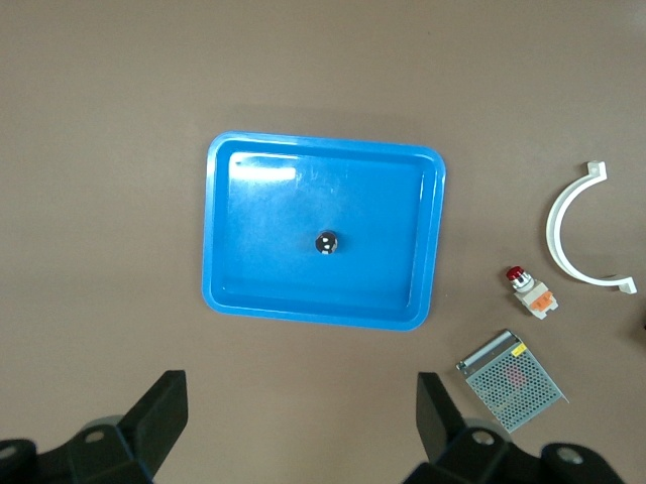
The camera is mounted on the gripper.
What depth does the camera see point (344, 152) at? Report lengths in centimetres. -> 55.3 centimetres
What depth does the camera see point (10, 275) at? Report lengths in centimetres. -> 61.0 centimetres
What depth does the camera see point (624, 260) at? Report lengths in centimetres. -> 57.5 centimetres
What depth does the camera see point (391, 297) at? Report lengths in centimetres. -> 59.2 centimetres
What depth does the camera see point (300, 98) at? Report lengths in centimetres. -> 56.0 centimetres
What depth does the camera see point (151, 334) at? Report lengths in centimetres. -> 61.5 centimetres
